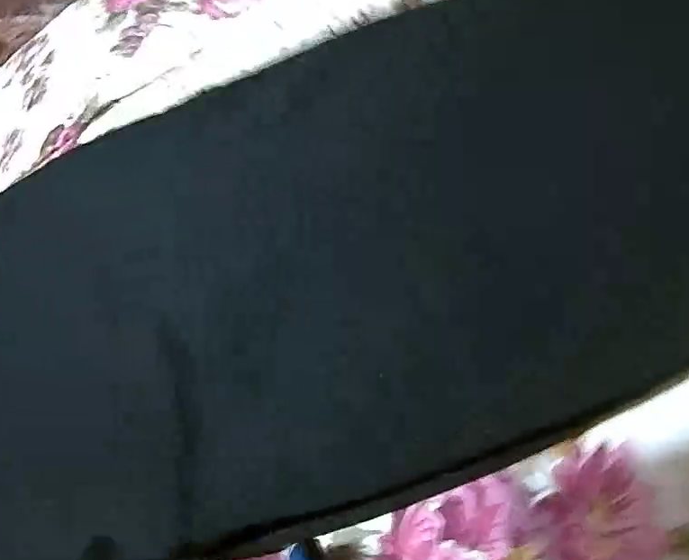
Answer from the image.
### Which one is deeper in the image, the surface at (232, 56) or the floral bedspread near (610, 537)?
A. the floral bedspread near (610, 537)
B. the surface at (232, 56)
B. the surface at (232, 56)

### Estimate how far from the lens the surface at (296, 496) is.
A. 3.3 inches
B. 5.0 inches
B. 5.0 inches

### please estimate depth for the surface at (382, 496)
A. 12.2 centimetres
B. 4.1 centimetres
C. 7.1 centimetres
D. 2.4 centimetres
A. 12.2 centimetres

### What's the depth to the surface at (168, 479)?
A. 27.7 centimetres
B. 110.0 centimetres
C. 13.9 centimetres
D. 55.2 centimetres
C. 13.9 centimetres

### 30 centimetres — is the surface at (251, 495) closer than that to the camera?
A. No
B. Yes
B. Yes

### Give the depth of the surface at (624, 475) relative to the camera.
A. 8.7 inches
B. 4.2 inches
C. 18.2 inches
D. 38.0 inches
B. 4.2 inches

